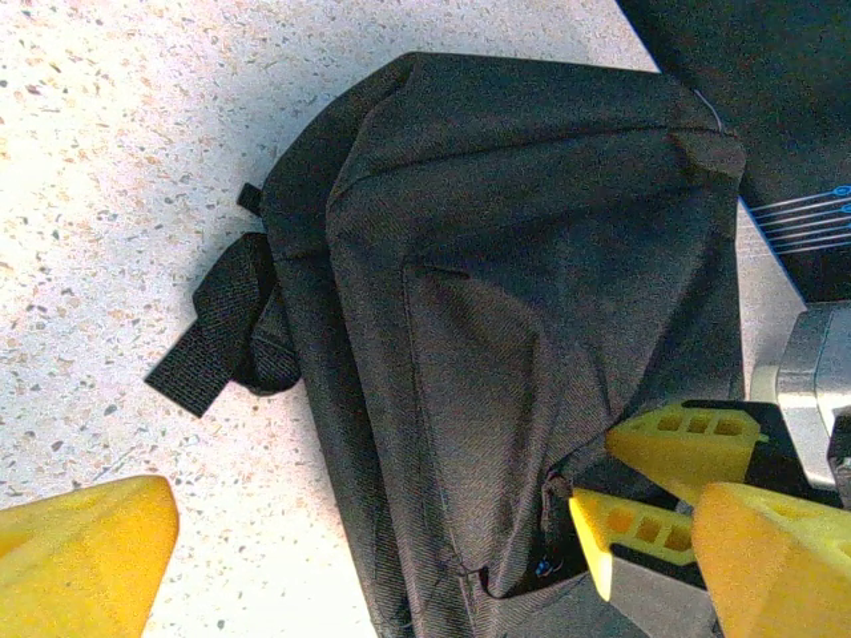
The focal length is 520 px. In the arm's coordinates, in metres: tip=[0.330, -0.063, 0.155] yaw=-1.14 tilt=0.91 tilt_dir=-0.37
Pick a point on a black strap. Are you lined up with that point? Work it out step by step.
Black strap: pixel (220, 326)
Spot straight below the gripper: (182, 436)
Error right in the picture ≈ 0.006 m
Error up in the picture ≈ 0.042 m
Picture right, in the arm's axes = (cos(yaw), sin(yaw)) = (cos(-1.14), sin(-1.14)) = (0.418, -0.909)
Picture up, in the arm's axes = (-sin(yaw), cos(yaw)) = (0.909, 0.418)
Move = error right × picture right + error up × picture up = 0.006 × (0.418, -0.909) + 0.042 × (0.909, 0.418) = (0.041, 0.012) m
New position = tip + move = (0.330, -0.063) + (0.041, 0.012) = (0.371, -0.051) m
Distance to move = √(0.041² + 0.012²) = 0.043 m
Lined up (within 0.02 m)? 0.043 ≥ 0.02, so no
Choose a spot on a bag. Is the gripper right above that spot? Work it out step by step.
Bag: pixel (532, 239)
Spot straight below the gripper: (182, 436)
Error right in the picture ≈ 0.113 m
Error up in the picture ≈ 0.082 m
Picture right, in the arm's axes = (cos(yaw), sin(yaw)) = (cos(-1.14), sin(-1.14)) = (0.418, -0.909)
Picture up, in the arm's axes = (-sin(yaw), cos(yaw)) = (0.909, 0.418)
Move = error right × picture right + error up × picture up = 0.113 × (0.418, -0.909) + 0.082 × (0.909, 0.418) = (0.122, -0.068) m
New position = tip + move = (0.330, -0.063) + (0.122, -0.068) = (0.452, -0.131) m
Distance to move = √(0.122² + (-0.068)²) = 0.140 m
Lined up (within 0.02 m)? 0.140 ≥ 0.02, so no
